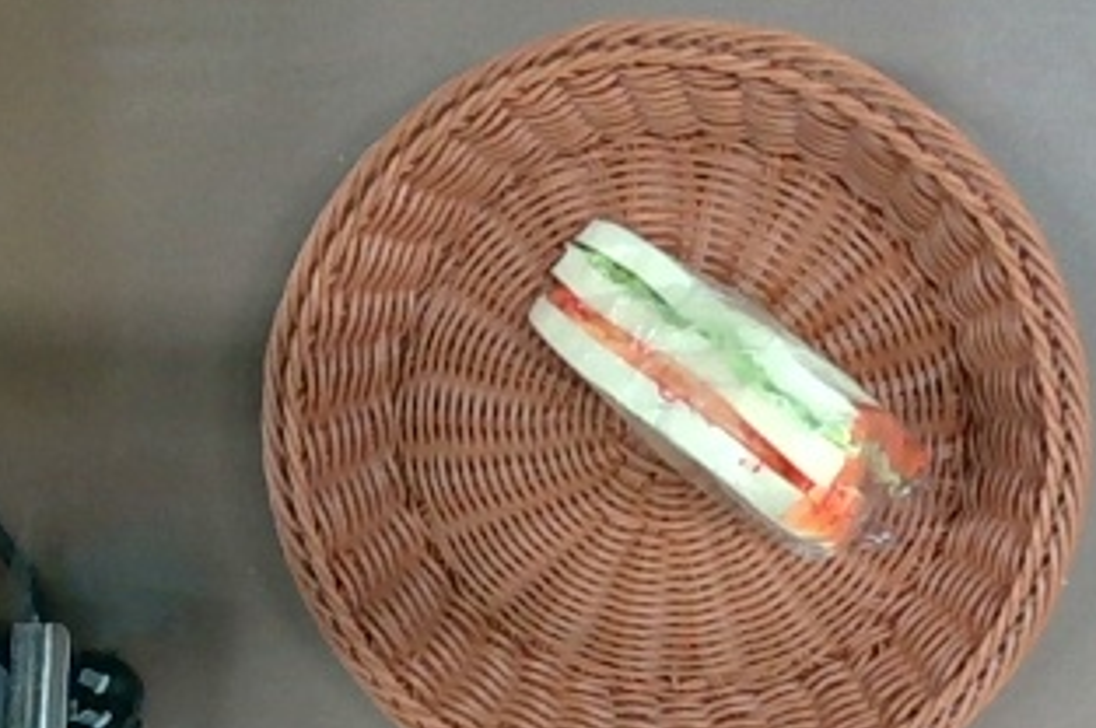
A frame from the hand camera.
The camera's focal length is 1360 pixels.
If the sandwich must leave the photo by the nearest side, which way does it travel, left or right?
right

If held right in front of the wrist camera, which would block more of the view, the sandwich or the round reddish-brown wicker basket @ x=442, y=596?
the round reddish-brown wicker basket

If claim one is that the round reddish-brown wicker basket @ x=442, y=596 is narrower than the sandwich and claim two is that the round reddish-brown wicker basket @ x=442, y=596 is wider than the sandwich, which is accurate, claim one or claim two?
claim two

